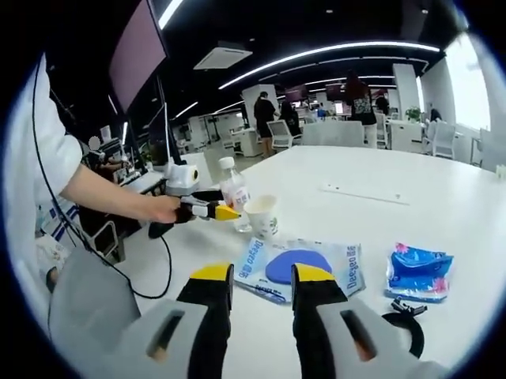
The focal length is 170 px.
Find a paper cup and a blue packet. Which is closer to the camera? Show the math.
Paper cup: pixel (262, 215), depth ≈ 30.9 cm
Blue packet: pixel (282, 267), depth ≈ 26.4 cm
Depths: 26.4 < 30.9
Closer: blue packet
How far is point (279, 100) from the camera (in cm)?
511.7
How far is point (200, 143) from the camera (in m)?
5.260
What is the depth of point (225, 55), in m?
2.299
